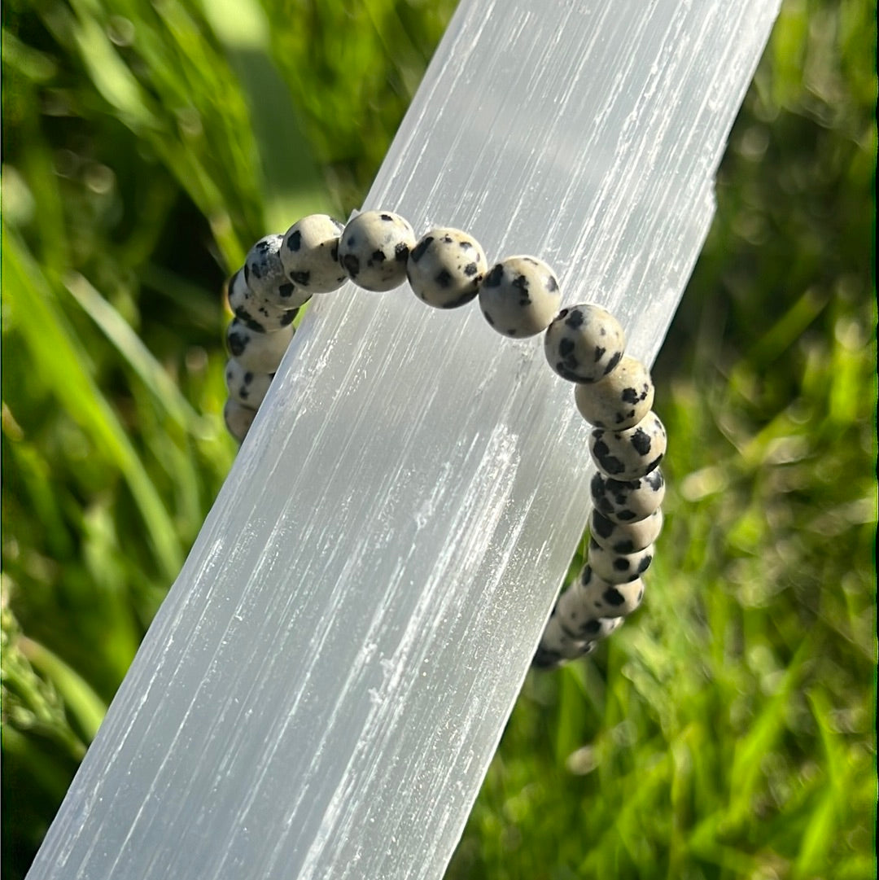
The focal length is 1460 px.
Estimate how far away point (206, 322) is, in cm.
26.6
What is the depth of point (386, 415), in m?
0.150
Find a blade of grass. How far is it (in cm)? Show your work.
Position in the image: (133, 350)
Opposite edges: (69, 274), (191, 427)
Size in pixels = √((191 - 69)² + (427 - 274)²) = 196 px
Real size ≈ 3.1 cm
Depth = focal length · real size / size in pixels = 1460 · 3.1 / 196 = 23.1 cm
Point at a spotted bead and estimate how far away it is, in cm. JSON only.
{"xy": [617, 397], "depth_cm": 15.1}
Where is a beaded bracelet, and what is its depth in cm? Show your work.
Position in the image: (512, 317)
Opposite edges: (290, 229), (660, 521)
Size in pixels = √((660 - 290)² + (521 - 229)²) = 471 px
Real size ≈ 5.0 cm
Depth = focal length · real size / size in pixels = 1460 · 5.0 / 471 = 15.5 cm
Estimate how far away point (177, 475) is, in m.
0.232
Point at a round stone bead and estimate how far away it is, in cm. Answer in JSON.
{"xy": [584, 343], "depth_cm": 14.7}
